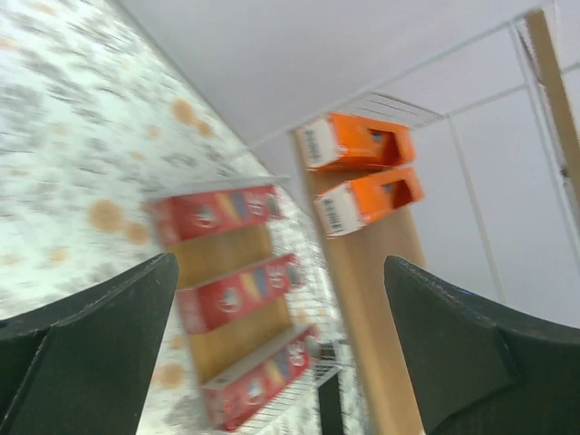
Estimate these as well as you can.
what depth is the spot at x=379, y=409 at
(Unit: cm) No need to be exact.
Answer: approximately 28 cm
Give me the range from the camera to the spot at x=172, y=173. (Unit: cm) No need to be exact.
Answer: approximately 49 cm
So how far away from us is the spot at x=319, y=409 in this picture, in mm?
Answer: approximately 551 mm
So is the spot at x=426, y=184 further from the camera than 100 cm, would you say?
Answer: nope
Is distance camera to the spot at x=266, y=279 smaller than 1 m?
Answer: yep
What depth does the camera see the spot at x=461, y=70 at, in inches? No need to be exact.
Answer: approximately 17 in
